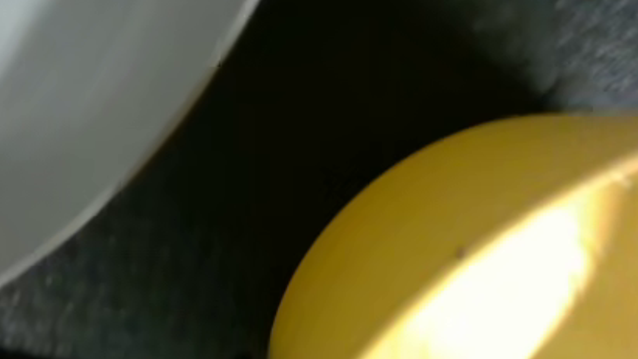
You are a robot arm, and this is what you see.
(1) What's the z-distance of the spot at [396, 44] from the camera?
Solution: 3.7 inches
(2) Tell me if the spot at [297, 348] is farther away than the spot at [409, 344]. Write 1 for yes and 0 for no.
Solution: 0
(3) Distance of the spot at [449, 129] from the lens?
Solution: 4.0 inches
(4) How far is the spot at [224, 103] to the spot at [409, 344]?
Solution: 2.4 inches
(5) Along the viewing direction, how far away is the spot at [241, 104]?
Solution: 3.4 inches
(6) So is the spot at [224, 103] further from the camera than 8 inches, would you say? Write 1 for yes and 0 for no.
Solution: 0
(7) How far off is the spot at [421, 235] from whoever took this picture?
Solution: 2.8 inches
(8) Straight-line distance, the spot at [241, 104] to the spot at [449, 129]?
Solution: 1.6 inches
